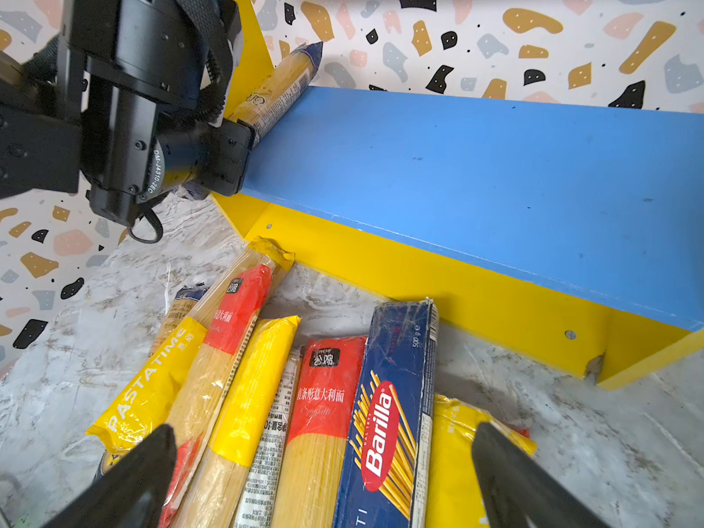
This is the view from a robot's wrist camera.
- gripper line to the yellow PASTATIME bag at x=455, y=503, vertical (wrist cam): down by 17.7 cm
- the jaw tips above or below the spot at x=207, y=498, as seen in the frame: above
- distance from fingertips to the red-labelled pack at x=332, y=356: 25.1 cm
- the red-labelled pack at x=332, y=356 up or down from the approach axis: down
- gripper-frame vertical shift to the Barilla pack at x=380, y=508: down by 17.0 cm
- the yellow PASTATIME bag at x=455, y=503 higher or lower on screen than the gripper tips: lower
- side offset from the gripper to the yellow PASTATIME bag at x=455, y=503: right by 10.5 cm
